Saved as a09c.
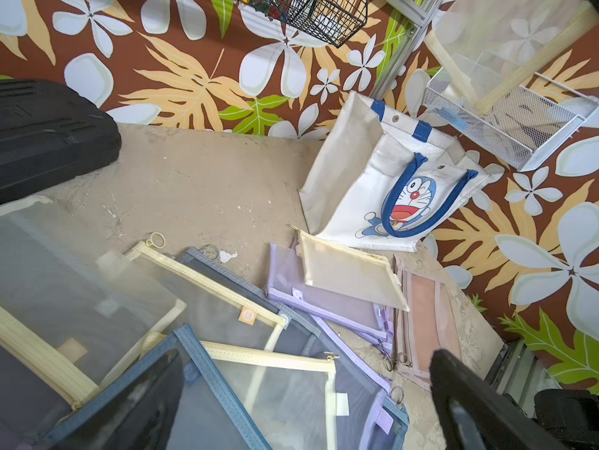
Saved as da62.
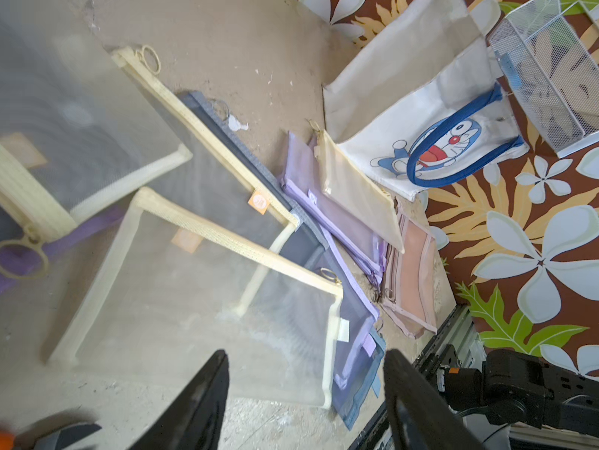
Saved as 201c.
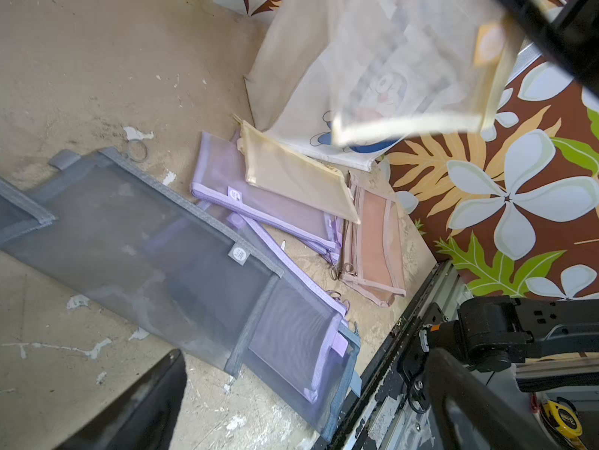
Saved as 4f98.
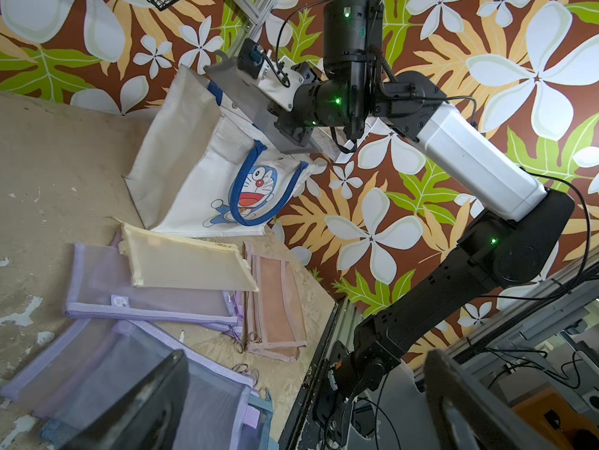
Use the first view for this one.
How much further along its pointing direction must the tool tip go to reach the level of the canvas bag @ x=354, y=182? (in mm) 347
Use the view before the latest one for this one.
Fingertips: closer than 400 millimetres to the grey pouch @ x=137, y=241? Yep.
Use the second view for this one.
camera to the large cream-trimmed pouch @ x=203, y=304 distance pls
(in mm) 222
